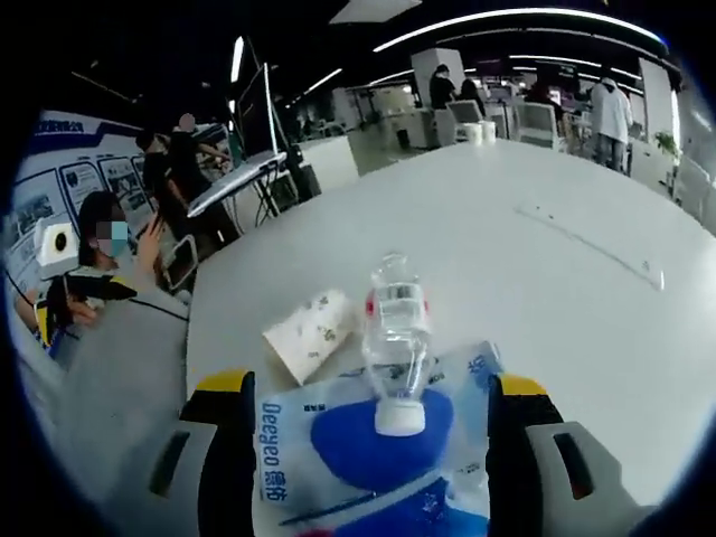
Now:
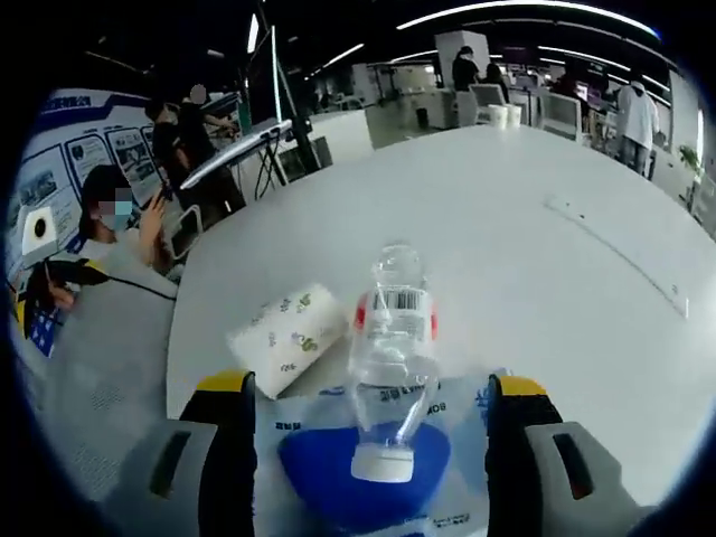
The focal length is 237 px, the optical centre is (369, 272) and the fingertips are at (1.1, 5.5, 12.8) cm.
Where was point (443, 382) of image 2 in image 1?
[440, 357]
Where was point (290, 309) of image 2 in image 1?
[313, 307]
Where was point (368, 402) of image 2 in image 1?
[383, 376]
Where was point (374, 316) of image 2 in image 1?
[380, 304]
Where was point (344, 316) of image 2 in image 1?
[355, 312]
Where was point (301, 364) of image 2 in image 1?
[323, 352]
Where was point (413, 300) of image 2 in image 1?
[409, 291]
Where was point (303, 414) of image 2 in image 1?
[327, 395]
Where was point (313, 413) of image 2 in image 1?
[336, 393]
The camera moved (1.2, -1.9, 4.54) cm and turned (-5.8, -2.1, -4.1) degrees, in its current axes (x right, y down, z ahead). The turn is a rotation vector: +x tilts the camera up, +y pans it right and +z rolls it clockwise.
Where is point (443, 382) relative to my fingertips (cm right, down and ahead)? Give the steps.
In image 1: (440, 357)
Lens distortion: too large to triangulate
Depth: about 14.7 cm
Right of the camera: about 5.2 cm
Down from the camera: about 7.6 cm
Offset = (right, down, depth) - fingertips = (5.2, 7.6, 14.7) - (1.1, 5.5, 12.8) = (4.1, 2.1, 1.9) cm
Between the fingers? no
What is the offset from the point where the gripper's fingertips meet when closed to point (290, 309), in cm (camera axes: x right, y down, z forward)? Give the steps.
In image 1: (313, 307)
Lens distortion: too large to triangulate
Depth: about 15.4 cm
Right of the camera: about -5.4 cm
Down from the camera: about 2.5 cm
Offset = (right, down, depth) - fingertips = (-5.4, 2.5, 15.4) - (1.1, 5.5, 12.8) = (-6.5, -3.0, 2.6) cm
Between the fingers? no
